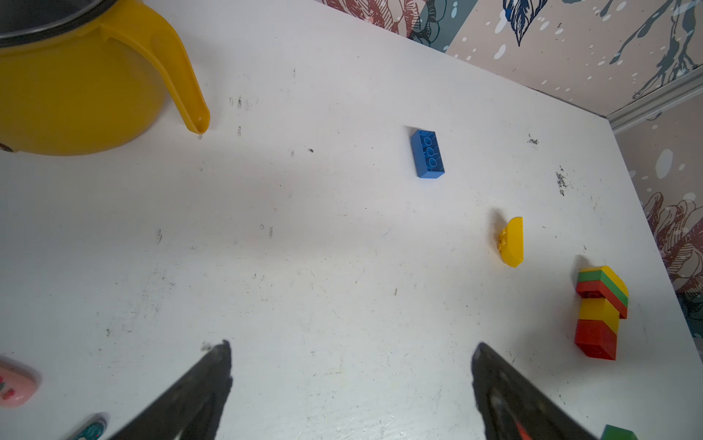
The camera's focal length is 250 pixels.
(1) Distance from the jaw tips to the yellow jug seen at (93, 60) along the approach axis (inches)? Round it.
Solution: 5 inches.
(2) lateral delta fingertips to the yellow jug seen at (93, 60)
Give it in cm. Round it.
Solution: Left: 17 centimetres.
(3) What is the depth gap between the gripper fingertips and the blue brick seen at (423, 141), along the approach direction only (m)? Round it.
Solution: 0.30 metres.
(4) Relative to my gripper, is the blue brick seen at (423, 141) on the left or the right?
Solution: Right.
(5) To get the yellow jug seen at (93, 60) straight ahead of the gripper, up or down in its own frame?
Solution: Up.
